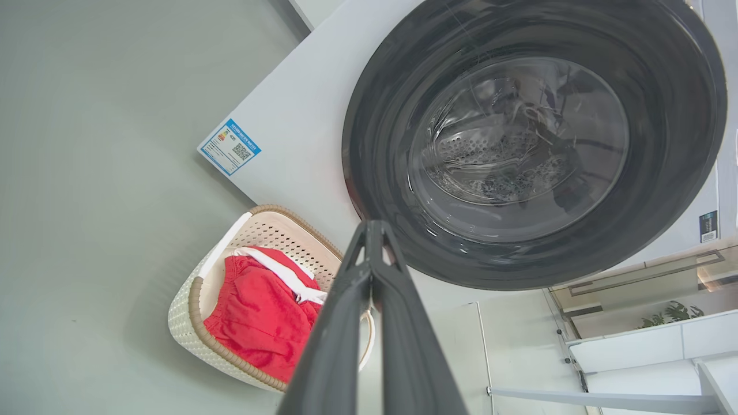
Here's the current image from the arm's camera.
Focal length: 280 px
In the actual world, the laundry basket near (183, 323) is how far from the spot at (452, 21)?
0.493 m.
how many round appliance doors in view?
one
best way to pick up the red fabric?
pinch a loose fold and lift
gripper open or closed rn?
closed, fingertips together
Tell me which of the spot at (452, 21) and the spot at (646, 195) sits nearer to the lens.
The spot at (452, 21).
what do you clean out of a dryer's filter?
lint
